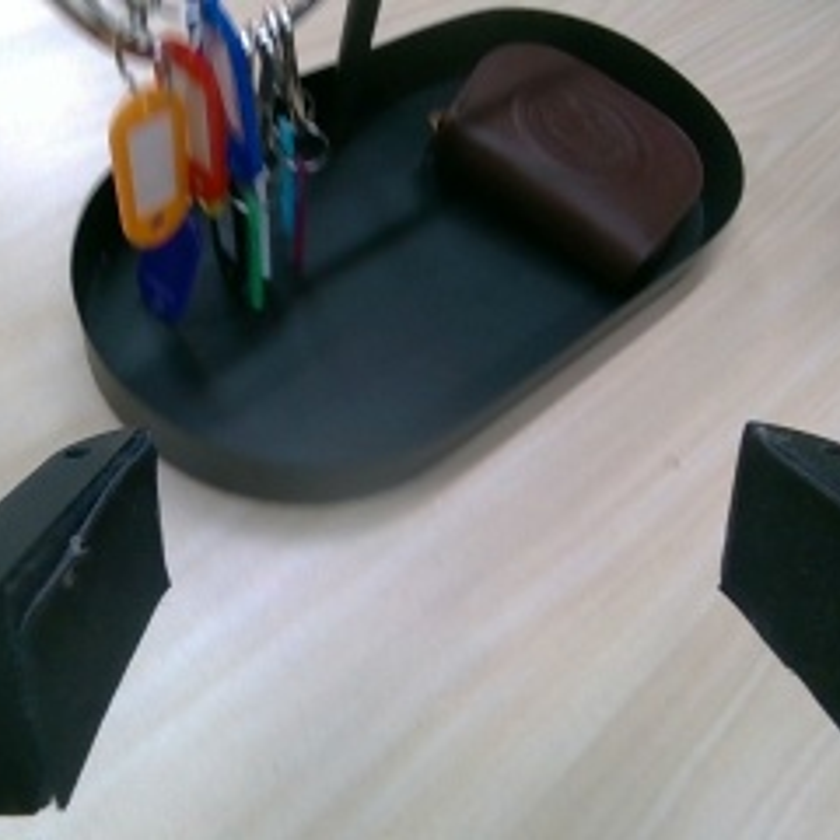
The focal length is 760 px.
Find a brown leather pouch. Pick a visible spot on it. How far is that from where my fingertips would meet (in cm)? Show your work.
Where the fingertips would meet: at (436, 470), depth ≈ 11.4 cm
Brown leather pouch: at (558, 148), depth ≈ 30.1 cm
Forward = object depth - fingertip depth = 30.1 - 11.4 = 18.7 cm
Right of the fingertips ≈ 6.5 cm
Down from the fingertips ≈ -11.6 cm
Total distance = √(forward² + right² + down²) = √(18.7² + 6.5² + (-11.6)²) = 22.9 cm
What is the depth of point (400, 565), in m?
0.240
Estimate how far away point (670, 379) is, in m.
0.297
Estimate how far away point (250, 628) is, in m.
0.223
